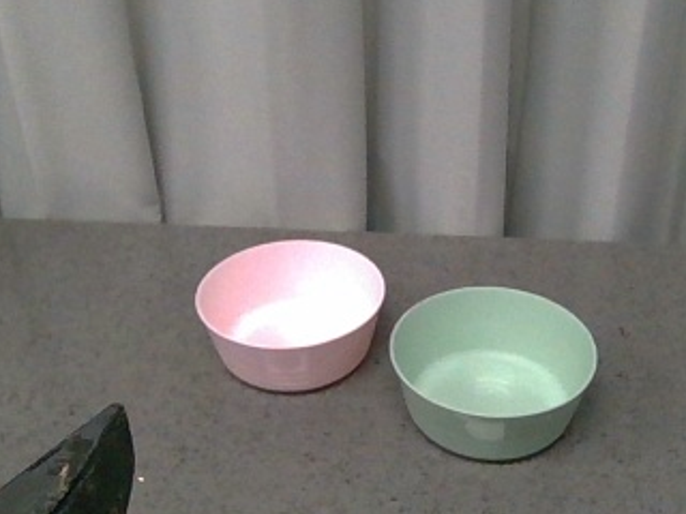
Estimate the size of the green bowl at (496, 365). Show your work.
Real size ≈ 11.4 cm
Opposite edges: (397, 373), (592, 373)
Size in pixels = 592 - 397 = 195 px
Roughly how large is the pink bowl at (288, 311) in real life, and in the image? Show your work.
Real size ≈ 11.3 cm
Opposite edges: (200, 315), (376, 315)
Size in pixels = 376 - 200 = 176 px
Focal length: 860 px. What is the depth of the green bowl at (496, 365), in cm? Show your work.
Depth = focal length · real size / size in pixels = 860 · 11.4 / 195 = 50.3 cm
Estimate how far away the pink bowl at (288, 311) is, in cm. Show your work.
Depth = focal length · real size / size in pixels = 860 · 11.3 / 176 = 55.2 cm
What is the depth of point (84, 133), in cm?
68.0
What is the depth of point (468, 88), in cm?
64.8
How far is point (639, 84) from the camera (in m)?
0.65
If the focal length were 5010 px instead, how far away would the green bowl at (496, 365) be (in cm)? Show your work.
Depth = focal length · real size / size in pixels = 5010 · 11.4 / 195 = 292.9 cm
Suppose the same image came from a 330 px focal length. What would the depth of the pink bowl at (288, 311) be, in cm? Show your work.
Depth = focal length · real size / size in pixels = 330 · 11.3 / 176 = 21.2 cm
